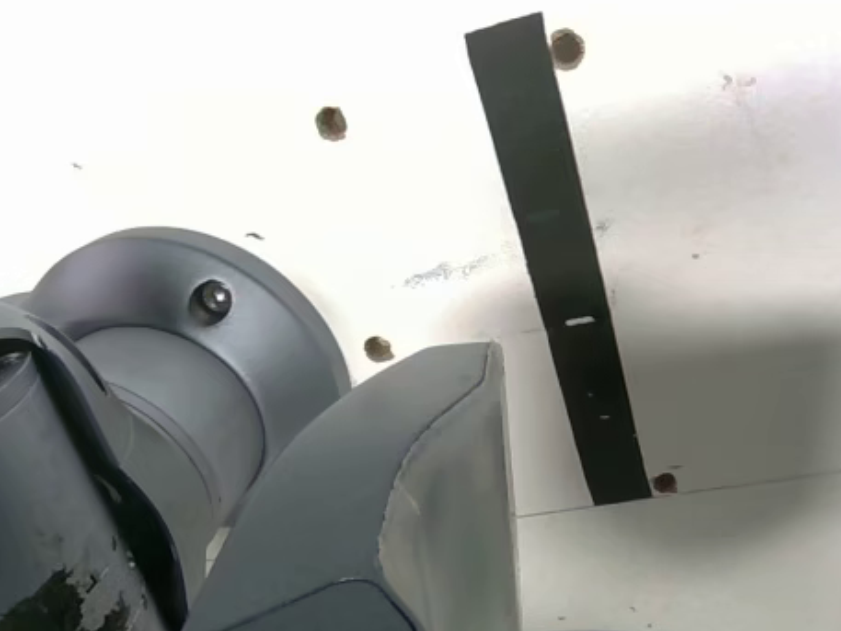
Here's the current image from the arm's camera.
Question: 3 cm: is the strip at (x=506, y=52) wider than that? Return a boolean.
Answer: False

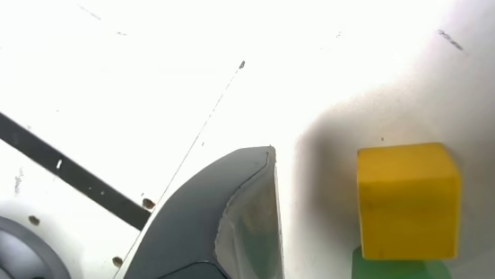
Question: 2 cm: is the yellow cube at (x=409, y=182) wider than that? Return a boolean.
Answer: True

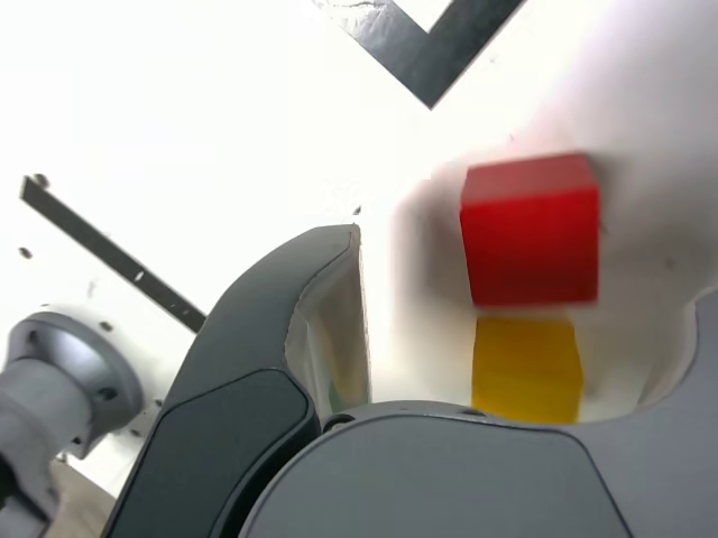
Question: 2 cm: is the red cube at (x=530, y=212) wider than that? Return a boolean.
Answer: True

